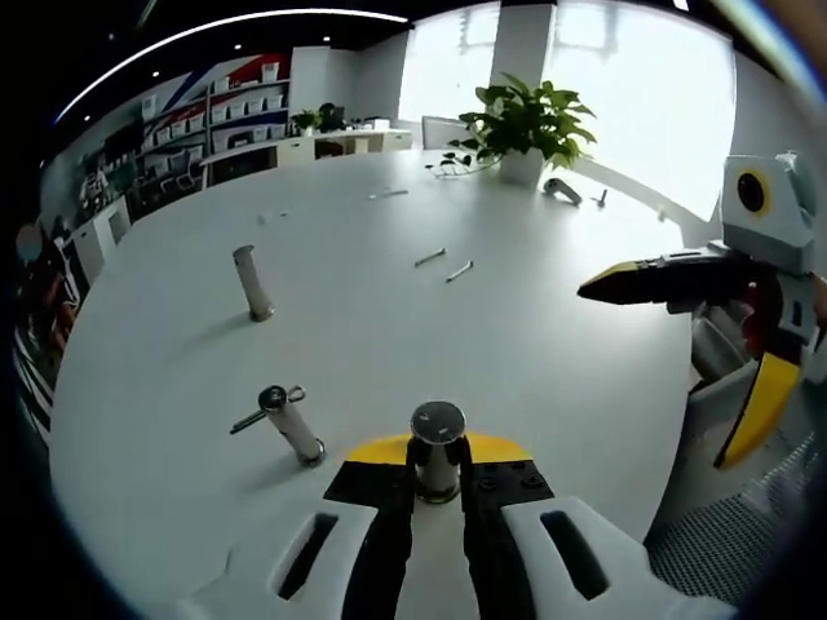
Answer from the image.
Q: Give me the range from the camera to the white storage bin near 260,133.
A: About 3.135 m from the camera.
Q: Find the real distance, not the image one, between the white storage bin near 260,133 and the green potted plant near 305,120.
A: I get 1.953 m.
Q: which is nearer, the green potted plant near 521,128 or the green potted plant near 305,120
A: The nearer one is the green potted plant near 521,128.
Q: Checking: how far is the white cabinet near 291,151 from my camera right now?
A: Depth: 2.065 m.
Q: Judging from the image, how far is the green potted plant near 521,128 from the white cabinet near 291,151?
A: Just about 2.450 m.
